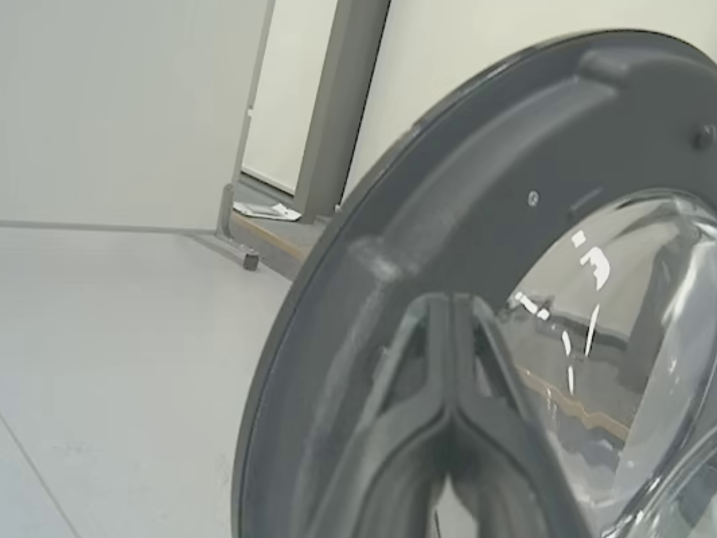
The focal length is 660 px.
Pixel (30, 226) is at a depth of 206.0cm.
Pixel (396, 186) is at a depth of 28.6cm.
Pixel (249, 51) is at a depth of 232.2cm.
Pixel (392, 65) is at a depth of 258.5cm.
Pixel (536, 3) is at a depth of 201.3cm.
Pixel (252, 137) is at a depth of 305.1cm.
